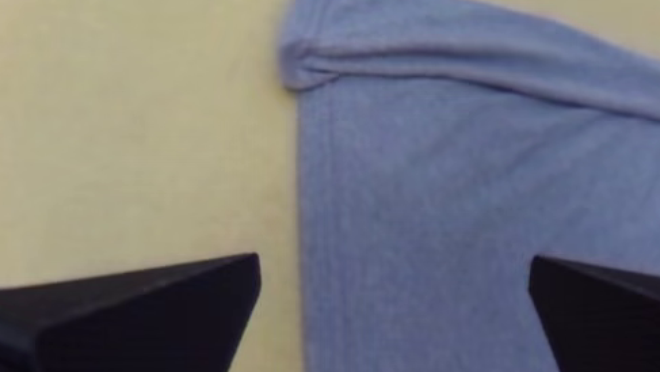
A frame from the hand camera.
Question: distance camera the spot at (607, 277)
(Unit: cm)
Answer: Looks like 7.3 cm.

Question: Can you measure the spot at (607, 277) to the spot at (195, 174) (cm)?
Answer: ~22.5 cm

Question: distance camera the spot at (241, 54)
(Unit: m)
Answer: About 0.284 m from the camera.

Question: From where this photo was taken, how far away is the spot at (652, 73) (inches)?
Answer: Around 13.2 in.

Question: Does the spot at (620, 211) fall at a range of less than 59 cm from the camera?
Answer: Yes

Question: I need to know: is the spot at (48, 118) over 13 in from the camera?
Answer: No

